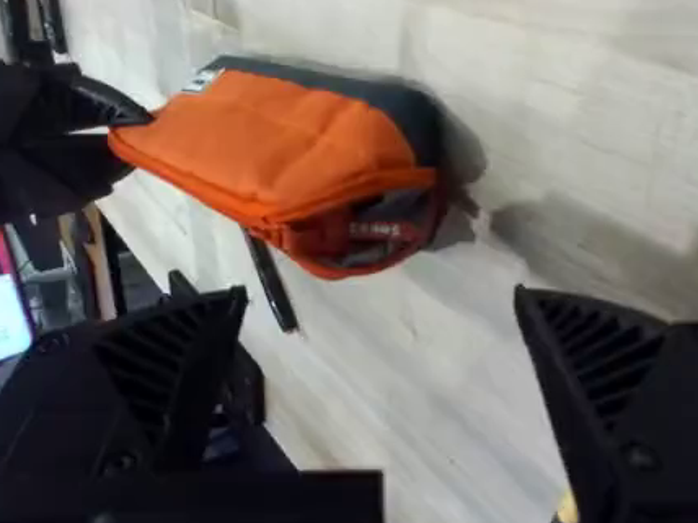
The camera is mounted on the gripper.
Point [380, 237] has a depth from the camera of 10 in.
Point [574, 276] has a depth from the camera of 9 in.
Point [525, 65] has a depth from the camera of 9 in.
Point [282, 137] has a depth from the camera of 10 in.
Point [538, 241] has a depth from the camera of 9 in.
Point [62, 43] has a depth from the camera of 32 in.
